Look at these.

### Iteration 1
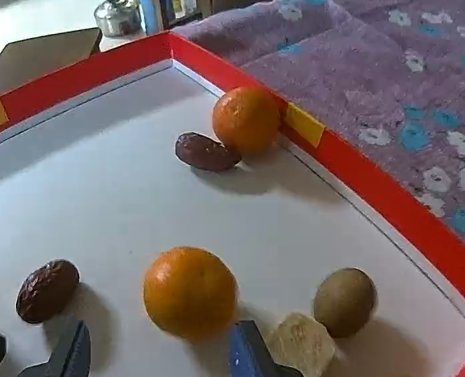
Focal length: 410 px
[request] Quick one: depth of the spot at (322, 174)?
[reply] 21cm
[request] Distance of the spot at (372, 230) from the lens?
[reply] 19cm

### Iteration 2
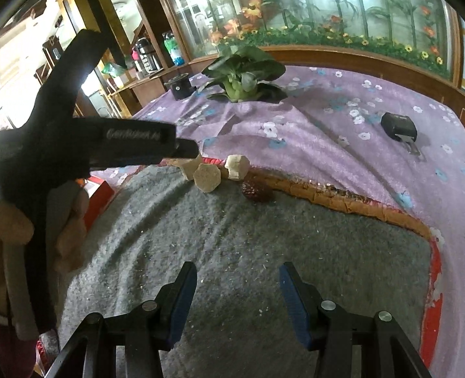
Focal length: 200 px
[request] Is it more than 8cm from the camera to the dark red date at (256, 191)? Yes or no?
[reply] yes
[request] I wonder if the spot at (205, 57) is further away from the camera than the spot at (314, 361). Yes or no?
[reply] yes
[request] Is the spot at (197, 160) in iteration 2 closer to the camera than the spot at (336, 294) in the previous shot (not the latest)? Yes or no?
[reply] no
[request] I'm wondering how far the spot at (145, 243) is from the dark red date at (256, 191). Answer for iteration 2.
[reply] 13cm
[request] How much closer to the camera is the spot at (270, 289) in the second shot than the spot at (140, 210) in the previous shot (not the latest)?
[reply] 6cm
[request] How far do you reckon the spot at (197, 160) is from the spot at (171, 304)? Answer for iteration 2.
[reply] 16cm
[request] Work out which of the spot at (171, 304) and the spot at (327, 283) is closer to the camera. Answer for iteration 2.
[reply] the spot at (171, 304)
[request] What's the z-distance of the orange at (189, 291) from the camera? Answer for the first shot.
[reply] 13cm
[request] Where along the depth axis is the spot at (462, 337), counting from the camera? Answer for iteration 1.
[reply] 15cm
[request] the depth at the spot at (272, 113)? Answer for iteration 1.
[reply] 21cm
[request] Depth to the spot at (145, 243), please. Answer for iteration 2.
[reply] 19cm
